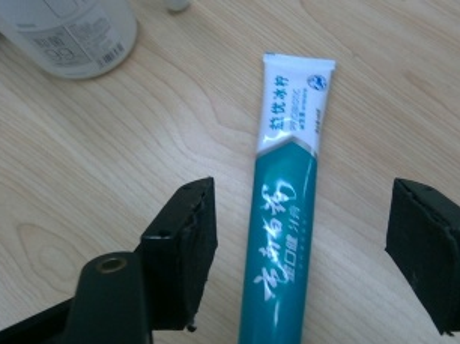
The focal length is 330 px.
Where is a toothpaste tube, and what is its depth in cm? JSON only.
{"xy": [295, 75], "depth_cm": 19.9}
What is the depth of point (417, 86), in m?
0.214
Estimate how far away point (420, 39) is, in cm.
22.6
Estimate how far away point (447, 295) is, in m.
0.072
